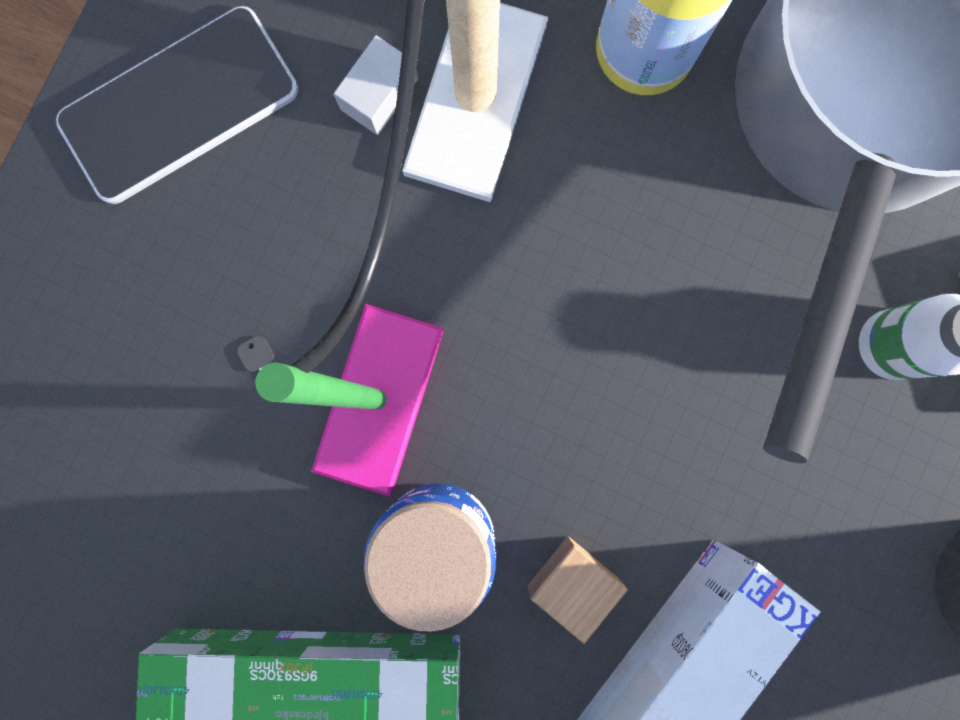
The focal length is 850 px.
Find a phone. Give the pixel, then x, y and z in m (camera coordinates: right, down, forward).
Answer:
(176, 105), at (-0.195, -0.163, 0.545)

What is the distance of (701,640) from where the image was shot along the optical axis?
0.44 metres

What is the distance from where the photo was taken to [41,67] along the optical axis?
151.5 centimetres

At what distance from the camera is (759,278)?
54.4cm

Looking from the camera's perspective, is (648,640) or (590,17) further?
(590,17)

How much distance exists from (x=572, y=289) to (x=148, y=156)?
284mm

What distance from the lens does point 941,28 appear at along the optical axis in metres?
0.55

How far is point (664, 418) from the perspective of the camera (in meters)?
0.54

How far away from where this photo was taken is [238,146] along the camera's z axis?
55.2 cm

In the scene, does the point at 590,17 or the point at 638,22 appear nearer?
the point at 638,22

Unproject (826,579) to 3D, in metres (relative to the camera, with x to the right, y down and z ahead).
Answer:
(0.216, 0.137, 0.531)

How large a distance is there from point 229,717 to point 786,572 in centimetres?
34.2

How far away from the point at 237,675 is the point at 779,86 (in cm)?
44.7

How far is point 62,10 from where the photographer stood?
1.52 m

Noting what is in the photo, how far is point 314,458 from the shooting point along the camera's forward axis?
0.54 metres

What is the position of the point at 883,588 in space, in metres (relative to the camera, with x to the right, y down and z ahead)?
(0.252, 0.143, 0.530)

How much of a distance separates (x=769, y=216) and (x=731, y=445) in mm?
149

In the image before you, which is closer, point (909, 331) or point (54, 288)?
point (909, 331)

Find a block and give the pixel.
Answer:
(372, 86)
